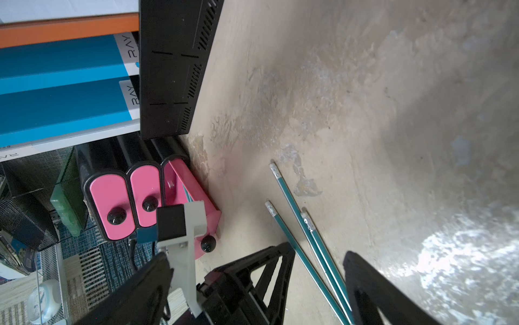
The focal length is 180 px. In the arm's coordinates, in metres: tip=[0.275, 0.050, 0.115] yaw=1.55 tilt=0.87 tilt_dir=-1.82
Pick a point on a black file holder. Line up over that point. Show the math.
Black file holder: pixel (174, 70)
Going straight down, the gripper lands at: (347, 200)
Offset right in the image: about -0.232 m
Offset up in the image: about 0.115 m
Image right, in the arm's axes = (cos(yaw), sin(yaw)) = (cos(1.55), sin(1.55)) = (0.021, 1.000)
Image up, in the arm's axes = (-sin(yaw), cos(yaw)) = (-1.000, 0.021)
Move = offset right * image right + offset up * image up = -0.232 * (0.021, 1.000) + 0.115 * (-1.000, 0.021) = (-0.120, -0.230) m
Goal = tip + move = (0.275, 0.050) + (-0.120, -0.230) = (0.155, -0.180) m
Length of the move = sqrt((-0.120)^2 + (-0.230)^2) = 0.259 m
Already lined up (within 0.02 m)? 0.259 >= 0.02, so no
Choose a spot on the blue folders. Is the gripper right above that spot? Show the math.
Blue folders: pixel (64, 96)
Going straight down, the gripper lands at: (347, 200)
Offset right in the image: about -0.339 m
Offset up in the image: about 0.083 m
Image right, in the arm's axes = (cos(yaw), sin(yaw)) = (cos(1.55), sin(1.55)) = (0.021, 1.000)
Image up, in the arm's axes = (-sin(yaw), cos(yaw)) = (-1.000, 0.021)
Move = offset right * image right + offset up * image up = -0.339 * (0.021, 1.000) + 0.083 * (-1.000, 0.021) = (-0.090, -0.337) m
Goal = tip + move = (0.275, 0.050) + (-0.090, -0.337) = (0.185, -0.287) m
Length of the move = sqrt((-0.090)^2 + (-0.337)^2) = 0.349 m
Lined up (within 0.02 m)? 0.349 >= 0.02, so no
